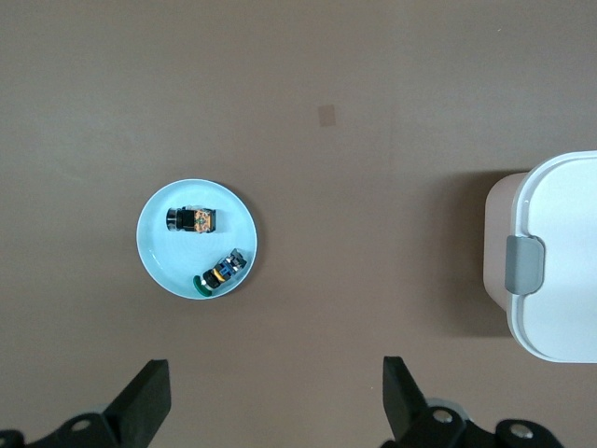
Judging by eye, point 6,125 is 55 cm from the camera.
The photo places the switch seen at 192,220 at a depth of 53 cm.
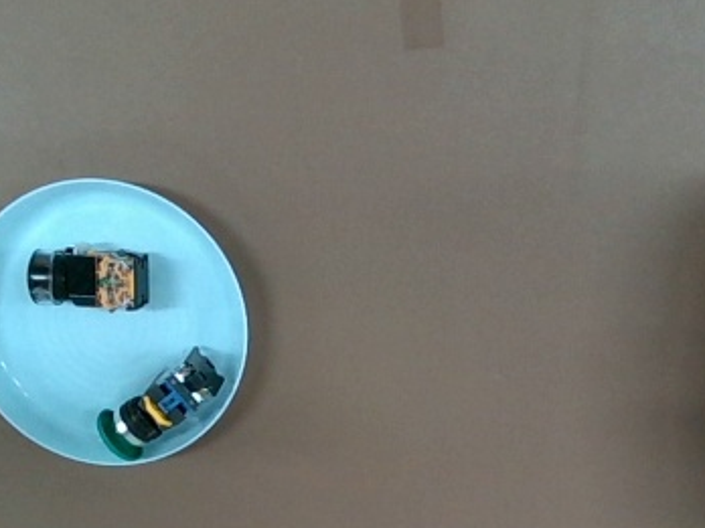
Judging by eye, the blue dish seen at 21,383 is 51 cm from the camera.
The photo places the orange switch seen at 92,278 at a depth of 47 cm.
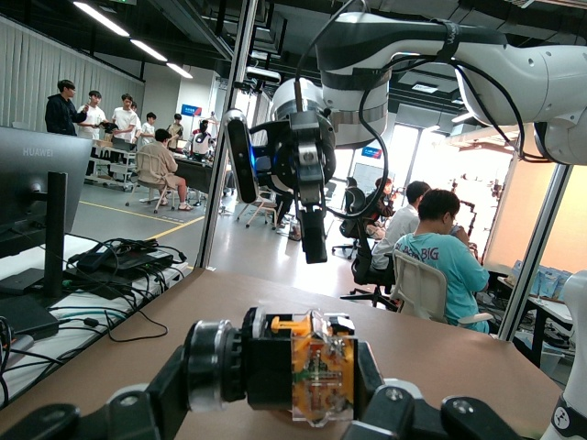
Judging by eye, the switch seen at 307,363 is 13 cm from the camera.
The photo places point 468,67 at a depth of 42 cm.
